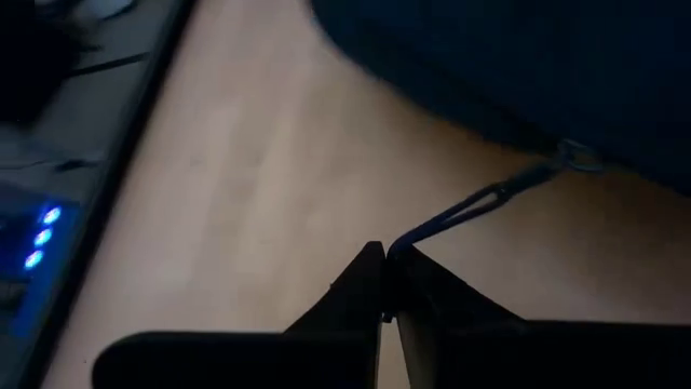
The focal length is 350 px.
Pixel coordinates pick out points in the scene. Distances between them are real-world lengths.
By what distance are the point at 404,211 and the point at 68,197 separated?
2.526 m

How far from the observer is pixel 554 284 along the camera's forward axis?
159 mm

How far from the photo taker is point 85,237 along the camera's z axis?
31.8 cm

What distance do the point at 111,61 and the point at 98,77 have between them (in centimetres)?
16.0

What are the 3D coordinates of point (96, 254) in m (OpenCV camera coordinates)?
(-0.234, 0.052, 0.322)

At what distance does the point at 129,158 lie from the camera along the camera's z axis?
34.5 cm

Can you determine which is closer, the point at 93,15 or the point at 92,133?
the point at 92,133

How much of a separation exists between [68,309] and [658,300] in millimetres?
414

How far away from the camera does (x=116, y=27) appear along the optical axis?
2.840 meters

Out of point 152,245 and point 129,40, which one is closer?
point 152,245

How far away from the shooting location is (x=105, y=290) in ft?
0.980

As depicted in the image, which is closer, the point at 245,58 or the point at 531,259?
the point at 531,259

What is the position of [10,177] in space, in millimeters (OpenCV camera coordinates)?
(-1821, -109, 1864)

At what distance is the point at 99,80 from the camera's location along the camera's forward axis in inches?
103.34

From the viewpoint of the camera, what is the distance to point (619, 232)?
15.5 centimetres

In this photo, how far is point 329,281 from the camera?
209 mm

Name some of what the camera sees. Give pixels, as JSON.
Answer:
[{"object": "thin zipper cord", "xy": [464, 205]}, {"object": "ring", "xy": [582, 161]}]

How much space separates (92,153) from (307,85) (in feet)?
8.566
